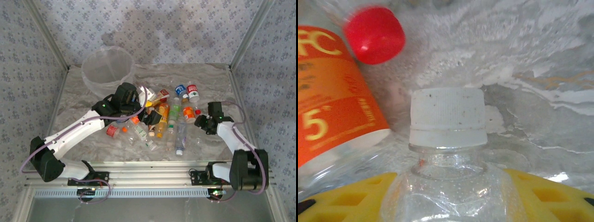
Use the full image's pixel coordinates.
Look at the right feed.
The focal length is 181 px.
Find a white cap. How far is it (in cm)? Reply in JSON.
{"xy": [448, 115], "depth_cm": 7.3}
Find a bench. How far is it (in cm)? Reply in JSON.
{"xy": [538, 55], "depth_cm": 11.6}
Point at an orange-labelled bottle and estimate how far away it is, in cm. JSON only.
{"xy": [330, 92], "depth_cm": 10.4}
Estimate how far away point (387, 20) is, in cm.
9.9
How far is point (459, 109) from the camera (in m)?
0.074
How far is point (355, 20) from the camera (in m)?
0.096
